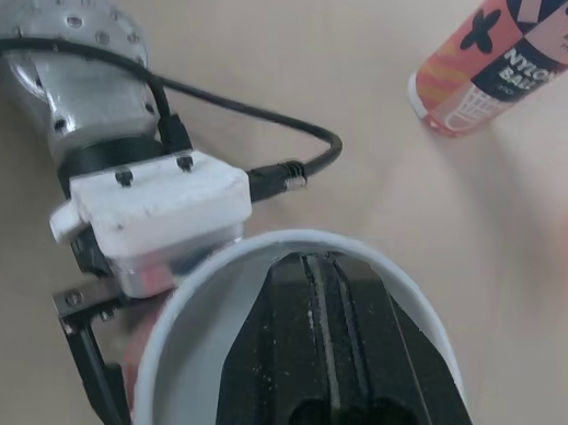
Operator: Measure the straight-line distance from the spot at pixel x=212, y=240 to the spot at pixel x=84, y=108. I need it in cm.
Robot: 8.7cm
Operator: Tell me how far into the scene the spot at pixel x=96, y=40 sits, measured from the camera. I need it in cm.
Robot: 18.1cm
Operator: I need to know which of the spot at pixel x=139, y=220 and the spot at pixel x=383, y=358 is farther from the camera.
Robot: the spot at pixel x=139, y=220
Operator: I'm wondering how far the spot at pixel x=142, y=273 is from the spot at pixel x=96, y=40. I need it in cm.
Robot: 11.2cm
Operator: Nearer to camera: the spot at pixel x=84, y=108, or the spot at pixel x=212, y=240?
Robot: the spot at pixel x=212, y=240
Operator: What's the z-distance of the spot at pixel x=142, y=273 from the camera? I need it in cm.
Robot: 12.6cm
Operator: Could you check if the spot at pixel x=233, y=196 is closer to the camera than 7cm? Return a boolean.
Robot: false
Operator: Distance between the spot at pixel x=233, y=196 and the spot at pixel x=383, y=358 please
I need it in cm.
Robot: 8.4cm
